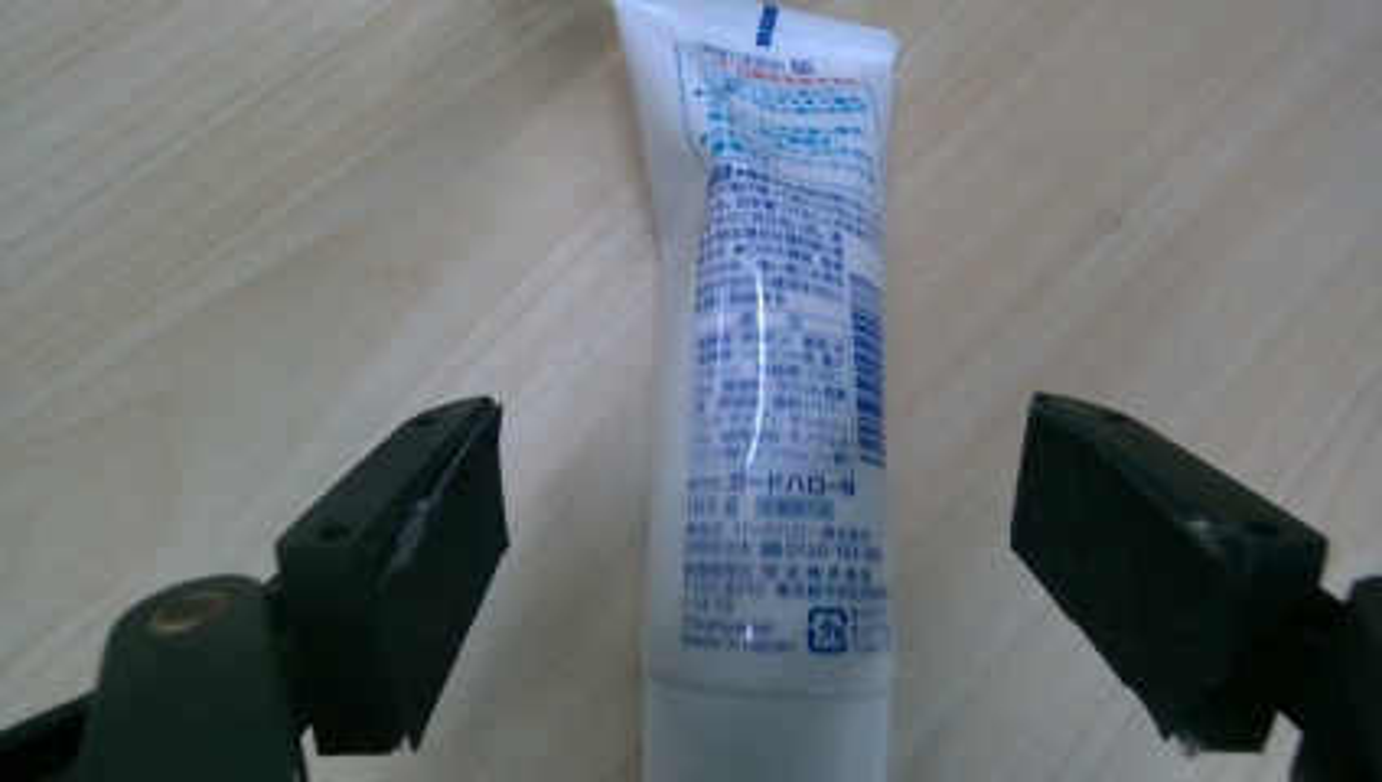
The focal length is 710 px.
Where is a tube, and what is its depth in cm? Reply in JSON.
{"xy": [761, 79], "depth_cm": 14.0}
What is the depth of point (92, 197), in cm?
14.0
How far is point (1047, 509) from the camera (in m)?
0.087
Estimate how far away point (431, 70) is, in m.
0.151
